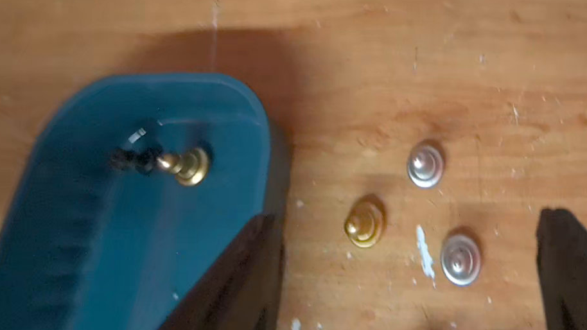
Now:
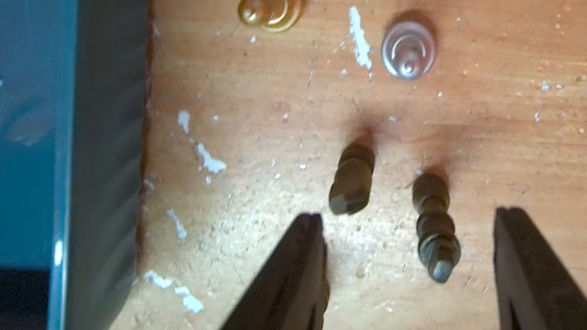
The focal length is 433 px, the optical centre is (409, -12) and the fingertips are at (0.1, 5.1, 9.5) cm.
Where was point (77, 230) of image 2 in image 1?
out of view
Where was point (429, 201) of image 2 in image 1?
out of view
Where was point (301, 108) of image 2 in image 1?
[382, 315]
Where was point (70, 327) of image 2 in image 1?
out of view
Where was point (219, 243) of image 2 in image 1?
out of view
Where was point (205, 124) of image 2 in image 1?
out of view
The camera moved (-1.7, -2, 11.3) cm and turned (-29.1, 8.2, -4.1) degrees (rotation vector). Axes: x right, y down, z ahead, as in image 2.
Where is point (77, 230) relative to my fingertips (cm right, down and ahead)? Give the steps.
Match in image 1: out of view, so can't triangulate
Depth by eye ≈ 14.5 cm
Right of the camera ≈ -11.2 cm
Down from the camera ≈ 7.6 cm
From the fingertips = (right, down, depth) − fingertips = (-11.2, 7.6, 14.5) − (0.1, 5.1, 9.5) = (-11.3, 2.5, 5.0) cm
Between the fingers? no
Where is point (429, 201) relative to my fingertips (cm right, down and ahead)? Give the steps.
Match in image 1: out of view, so can't triangulate
Depth by eye ≈ 19.2 cm
Right of the camera ≈ 0.9 cm
Down from the camera ≈ 8.9 cm
From the fingertips = (right, down, depth) − fingertips = (0.9, 8.9, 19.2) − (0.1, 5.1, 9.5) = (0.8, 3.8, 9.7) cm
Between the fingers? no
